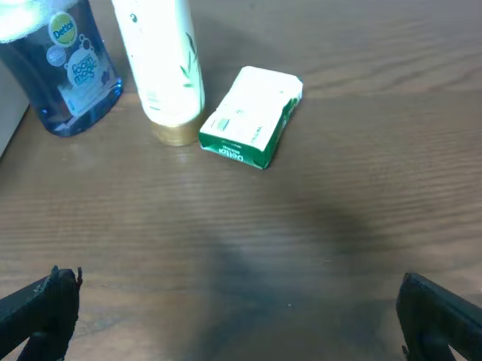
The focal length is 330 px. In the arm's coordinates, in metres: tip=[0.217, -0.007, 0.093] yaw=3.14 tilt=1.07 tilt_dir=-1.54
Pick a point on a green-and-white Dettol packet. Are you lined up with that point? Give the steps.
Green-and-white Dettol packet: pixel (240, 133)
Going straight down, the gripper lands at: (248, 357)
Gap right in the image ≈ -0.002 m
Gap up in the image ≈ 0.140 m
Image right, in the arm's axes = (cos(yaw), sin(yaw)) = (cos(3.14), sin(3.14)) = (-1.000, 0.002)
Image up, in the arm's axes = (-sin(yaw), cos(yaw)) = (-0.002, -1.000)
Move = gap right × image right + gap up × image up = -0.002 × (-1.000, 0.002) + 0.140 × (-0.002, -1.000) = (0.002, -0.140) m
Target = tip + move = (0.217, -0.007) + (0.002, -0.140) = (0.219, -0.147) m
Length of the move = √(0.002² + (-0.140)²) = 0.140 m
Lined up (within 0.02 m)? 0.140 ≥ 0.02, so no
